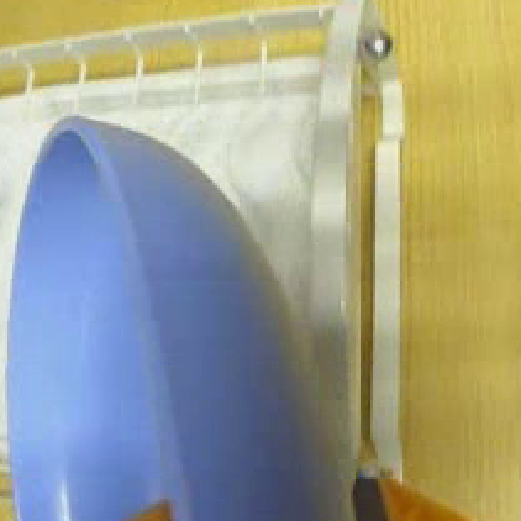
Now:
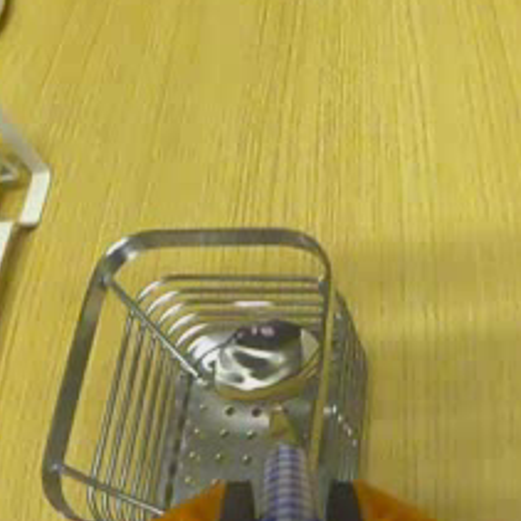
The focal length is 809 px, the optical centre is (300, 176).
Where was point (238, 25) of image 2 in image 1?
out of view
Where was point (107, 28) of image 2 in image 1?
out of view
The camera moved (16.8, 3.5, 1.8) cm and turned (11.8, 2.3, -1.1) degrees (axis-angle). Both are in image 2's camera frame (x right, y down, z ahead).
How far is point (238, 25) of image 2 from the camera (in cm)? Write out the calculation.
Same point in image 1: out of view, so can't triangulate
Depth by eye ≈ 45.0 cm
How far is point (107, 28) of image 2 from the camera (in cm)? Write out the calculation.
Same point in image 1: out of view, so can't triangulate
Depth by eye ≈ 48.0 cm
